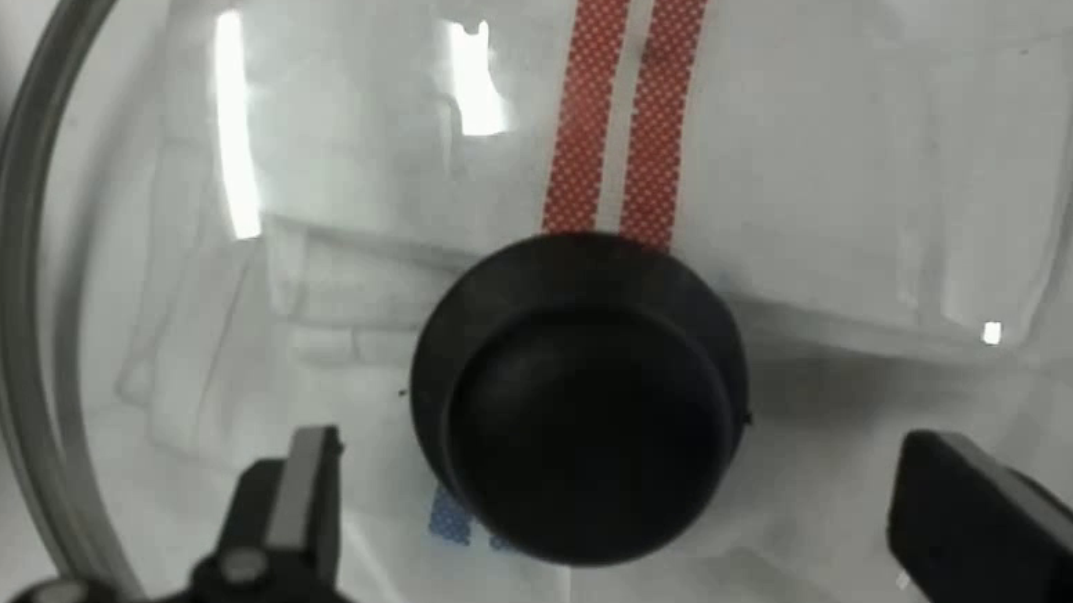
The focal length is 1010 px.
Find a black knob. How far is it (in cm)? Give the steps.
Position in the image: (593, 446)
Edges: (464, 275), (701, 512)
Apparent size = √((701 − 464)² + (512 − 275)²) = 335 px
Physical size ≈ 6.3 cm
Depth = focal length × physical size ÷ apparent size = 1010 × 6.3 ÷ 335 = 19.0 cm
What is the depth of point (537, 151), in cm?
20.9
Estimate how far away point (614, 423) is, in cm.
18.2
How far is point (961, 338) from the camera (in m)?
0.215
